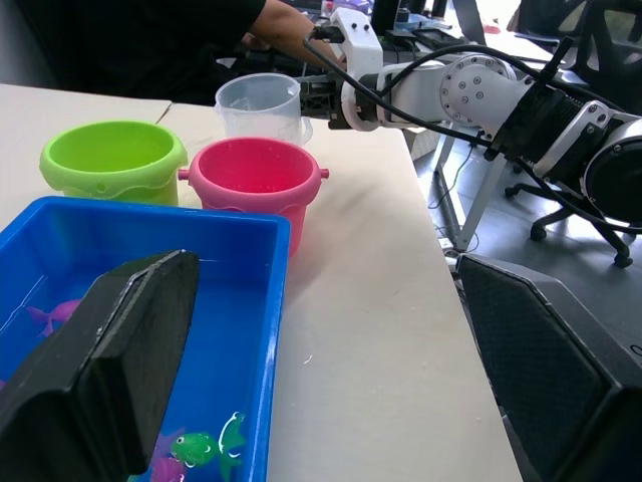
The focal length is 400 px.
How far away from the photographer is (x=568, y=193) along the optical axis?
352 millimetres

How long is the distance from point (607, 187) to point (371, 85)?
21.7 cm

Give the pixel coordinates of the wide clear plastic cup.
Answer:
[261,106]

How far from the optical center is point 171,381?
7.6cm

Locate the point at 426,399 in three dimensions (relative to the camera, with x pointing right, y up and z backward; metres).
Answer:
(0.077, -0.114, -0.281)

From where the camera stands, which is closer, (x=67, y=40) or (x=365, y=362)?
(x=365, y=362)

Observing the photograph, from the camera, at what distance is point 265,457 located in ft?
0.58

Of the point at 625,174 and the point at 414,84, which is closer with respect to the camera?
the point at 625,174

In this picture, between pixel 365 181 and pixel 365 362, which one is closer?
pixel 365 362

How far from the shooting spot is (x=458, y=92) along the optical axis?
333 mm

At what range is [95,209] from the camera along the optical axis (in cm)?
30.8

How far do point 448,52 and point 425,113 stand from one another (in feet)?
0.18

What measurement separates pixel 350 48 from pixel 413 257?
217 millimetres

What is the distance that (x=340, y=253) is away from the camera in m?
0.41

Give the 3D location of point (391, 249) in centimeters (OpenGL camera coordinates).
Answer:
(7.7, -1.0, -42.2)

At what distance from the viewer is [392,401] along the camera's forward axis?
278 mm

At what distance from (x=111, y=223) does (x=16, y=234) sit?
64 millimetres

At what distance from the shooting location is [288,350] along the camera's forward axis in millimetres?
302
